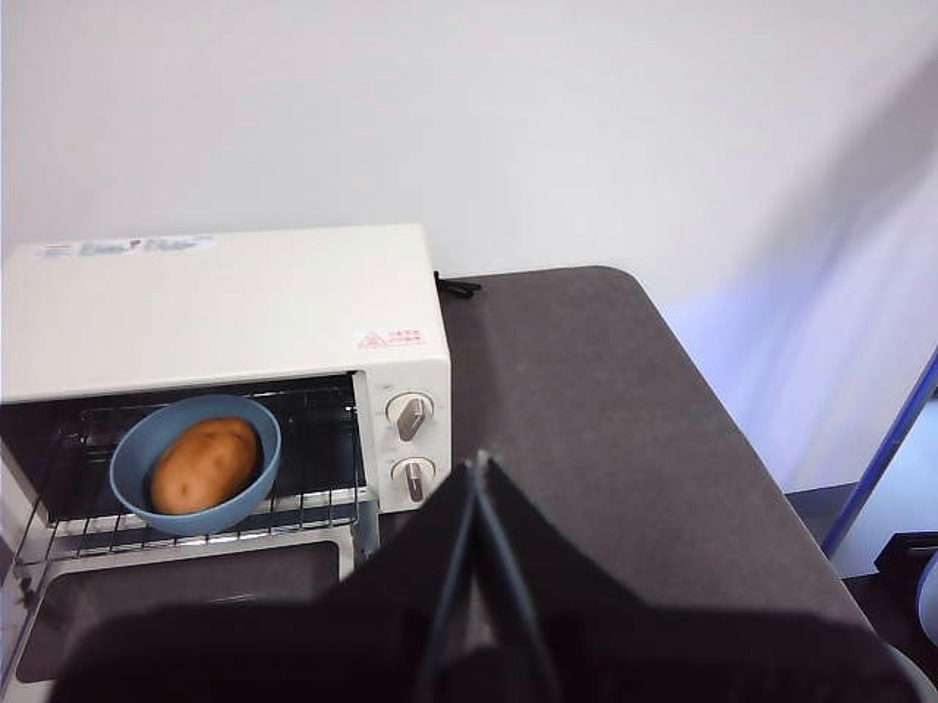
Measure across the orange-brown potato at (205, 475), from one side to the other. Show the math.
Physical span ≈ 6.6 cm
Edges: (193, 426), (213, 505)
Span in the image = √((213 − 193)² + (505 − 426)²) = 81 px
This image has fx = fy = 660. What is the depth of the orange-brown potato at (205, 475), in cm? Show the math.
Depth = focal length × physical span / span in the image = 660 × 6.6 / 81 = 53.8 cm
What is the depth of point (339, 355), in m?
0.482
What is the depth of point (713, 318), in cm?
110.3
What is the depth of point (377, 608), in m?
0.060
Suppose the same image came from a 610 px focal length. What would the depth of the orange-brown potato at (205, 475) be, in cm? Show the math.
Depth = focal length × physical span / span in the image = 610 × 6.6 / 81 = 49.7 cm
